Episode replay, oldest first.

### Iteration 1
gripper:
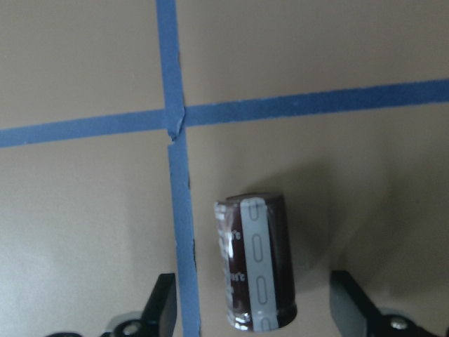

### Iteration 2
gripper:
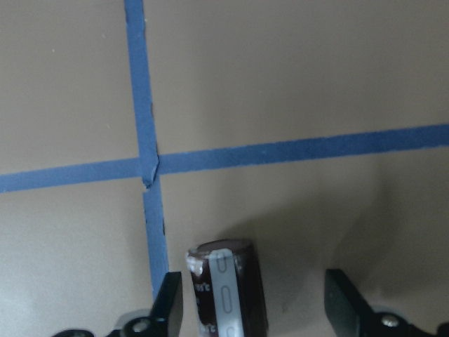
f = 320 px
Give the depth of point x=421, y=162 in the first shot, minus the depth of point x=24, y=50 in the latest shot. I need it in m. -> -0.037
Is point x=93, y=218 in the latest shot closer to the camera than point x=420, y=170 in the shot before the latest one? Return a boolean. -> false
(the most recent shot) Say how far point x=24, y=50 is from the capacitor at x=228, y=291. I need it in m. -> 0.166
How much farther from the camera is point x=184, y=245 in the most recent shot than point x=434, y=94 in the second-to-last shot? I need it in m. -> 0.024
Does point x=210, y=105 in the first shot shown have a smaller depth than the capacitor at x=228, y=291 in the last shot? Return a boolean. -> false
